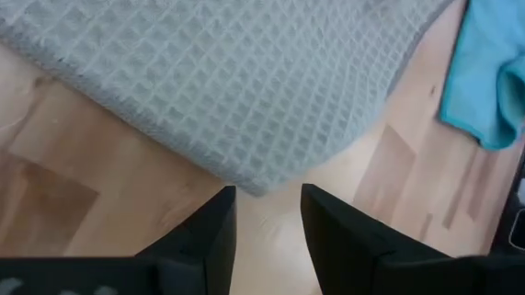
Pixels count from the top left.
1. Would a 8 cm advance of the TCP along its approach vector fall short of the light grey towel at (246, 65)?
no
2. How much lateral travel brings the tool tip in line with the light grey towel? Answer in a sentence.
Laterally, the light grey towel lies away from the gripper tips by 0.7 cm left.
3. How far is the light grey towel displaced vertically from the end effector's aim, in the end effector frame? Answer in a sentence.
From the hand camera's perspective, the light grey towel is offset from the gripper centerline by 4.4 cm up.
